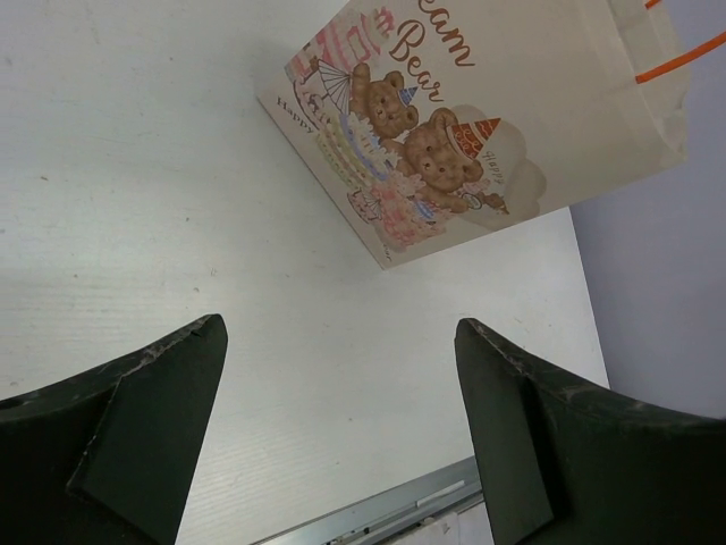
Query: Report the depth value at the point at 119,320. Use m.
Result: About 0.297m from the camera.
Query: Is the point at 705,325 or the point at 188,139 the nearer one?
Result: Closer: the point at 188,139
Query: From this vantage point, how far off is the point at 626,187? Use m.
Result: About 0.755m.
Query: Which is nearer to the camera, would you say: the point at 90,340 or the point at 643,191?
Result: That would be the point at 90,340.
